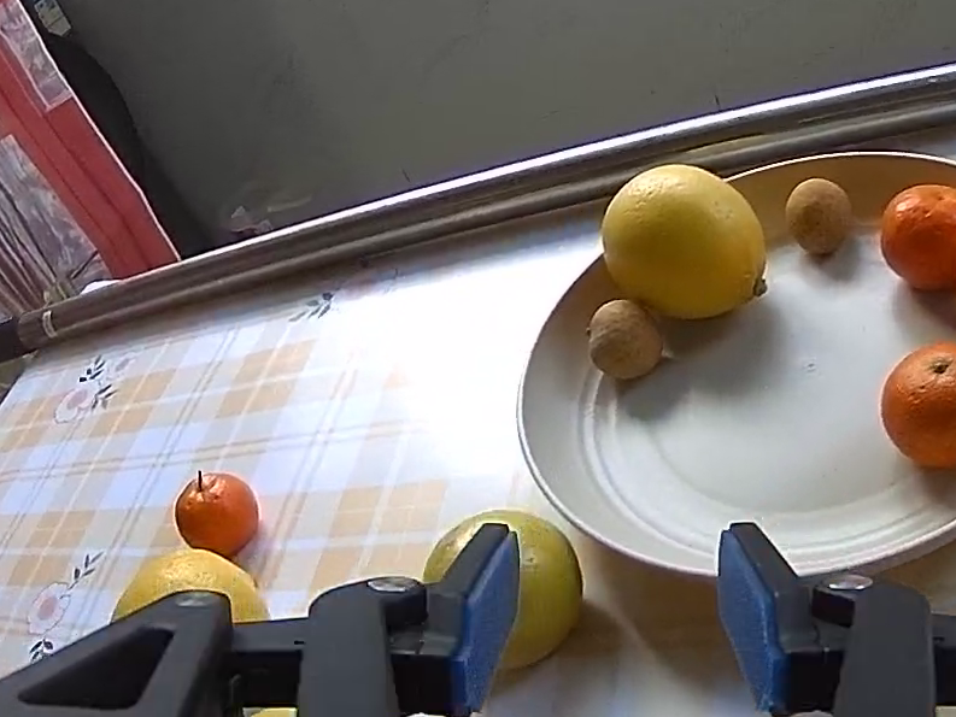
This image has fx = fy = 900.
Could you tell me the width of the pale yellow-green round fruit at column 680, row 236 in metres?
0.059 m.
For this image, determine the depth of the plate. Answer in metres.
0.291 m.
